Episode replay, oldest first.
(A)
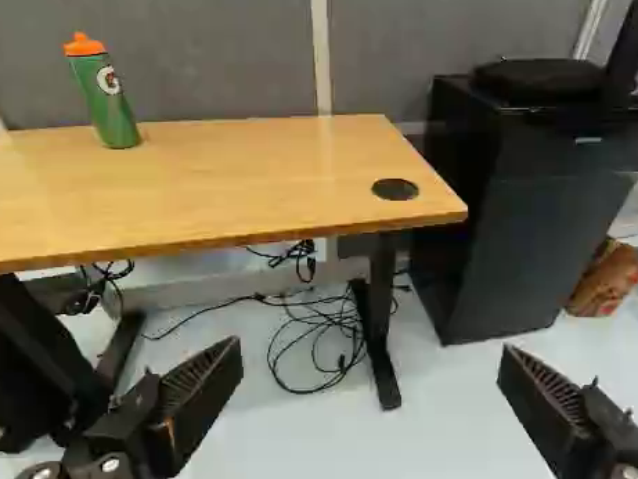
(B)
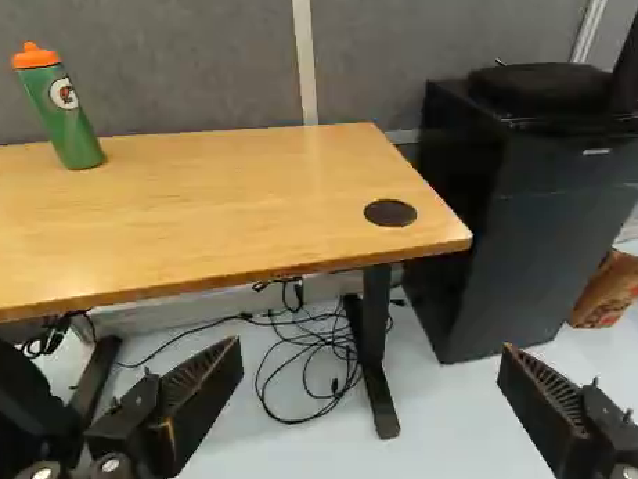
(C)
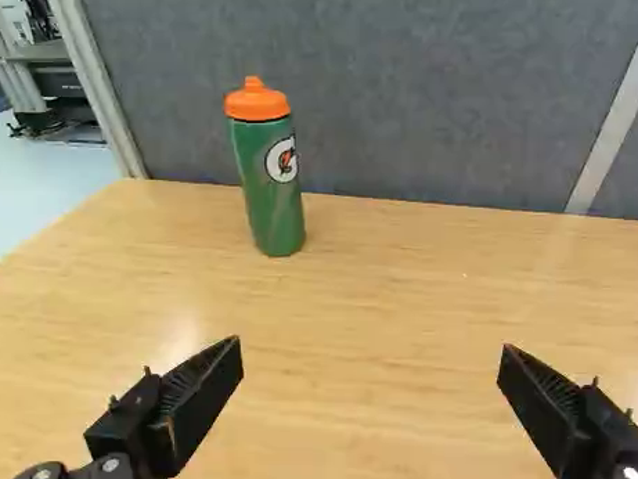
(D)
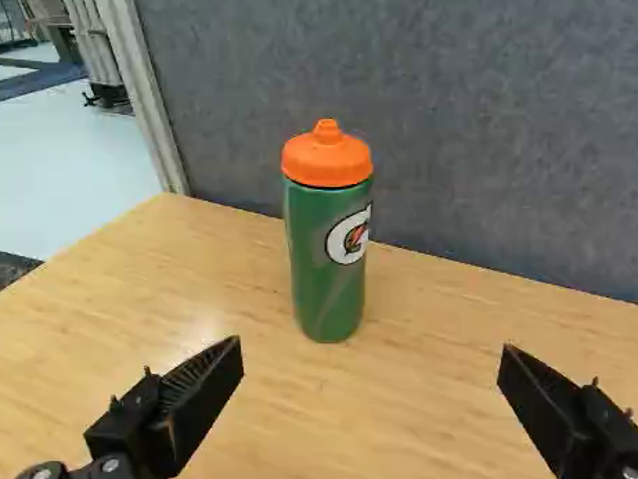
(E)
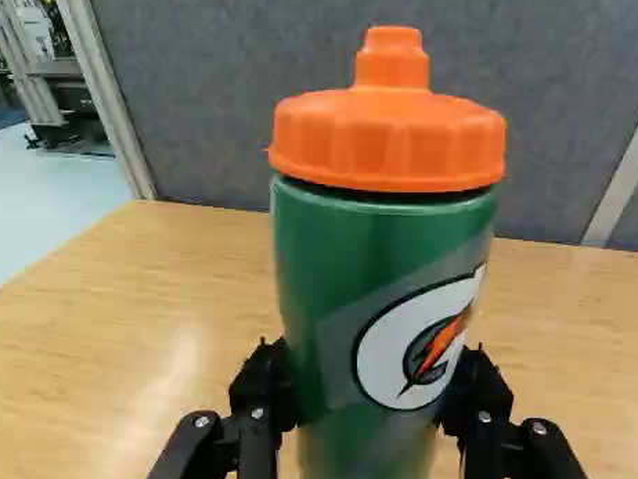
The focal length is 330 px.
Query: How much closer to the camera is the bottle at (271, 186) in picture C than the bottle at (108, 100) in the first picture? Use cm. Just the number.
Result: 37.4
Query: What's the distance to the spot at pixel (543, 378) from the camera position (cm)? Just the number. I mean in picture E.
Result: 32.0
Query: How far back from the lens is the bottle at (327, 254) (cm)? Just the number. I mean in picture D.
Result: 28.2
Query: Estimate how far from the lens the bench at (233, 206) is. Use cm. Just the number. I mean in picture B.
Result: 62.0
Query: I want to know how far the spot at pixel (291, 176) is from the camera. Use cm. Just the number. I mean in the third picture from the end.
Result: 43.9
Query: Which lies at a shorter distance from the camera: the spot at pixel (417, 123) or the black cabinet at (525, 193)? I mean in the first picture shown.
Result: black cabinet at (525, 193)
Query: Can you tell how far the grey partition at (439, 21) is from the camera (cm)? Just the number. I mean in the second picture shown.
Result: 90.8
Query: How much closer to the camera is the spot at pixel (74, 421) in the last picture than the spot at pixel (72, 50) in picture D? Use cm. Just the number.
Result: 285.6
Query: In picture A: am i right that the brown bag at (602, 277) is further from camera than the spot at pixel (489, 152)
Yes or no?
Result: Yes.
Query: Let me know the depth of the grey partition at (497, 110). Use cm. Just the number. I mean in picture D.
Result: 36.7
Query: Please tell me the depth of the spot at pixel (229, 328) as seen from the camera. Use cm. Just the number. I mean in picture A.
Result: 126.7
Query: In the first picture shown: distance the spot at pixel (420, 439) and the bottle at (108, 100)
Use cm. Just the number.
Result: 113.2
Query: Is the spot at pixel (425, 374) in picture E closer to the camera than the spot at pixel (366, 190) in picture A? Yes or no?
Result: Yes.
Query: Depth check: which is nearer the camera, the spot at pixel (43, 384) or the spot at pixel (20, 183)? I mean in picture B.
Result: spot at pixel (20, 183)
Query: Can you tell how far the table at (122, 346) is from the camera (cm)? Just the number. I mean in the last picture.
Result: 40.5
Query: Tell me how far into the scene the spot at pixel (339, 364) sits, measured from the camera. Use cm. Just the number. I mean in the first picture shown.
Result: 109.2
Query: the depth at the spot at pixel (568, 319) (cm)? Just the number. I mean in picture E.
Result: 38.8
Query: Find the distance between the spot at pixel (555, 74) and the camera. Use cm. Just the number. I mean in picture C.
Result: 47.1
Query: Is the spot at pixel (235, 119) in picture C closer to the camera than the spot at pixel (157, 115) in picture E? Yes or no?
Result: Yes.
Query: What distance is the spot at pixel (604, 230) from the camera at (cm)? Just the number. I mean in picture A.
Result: 87.4
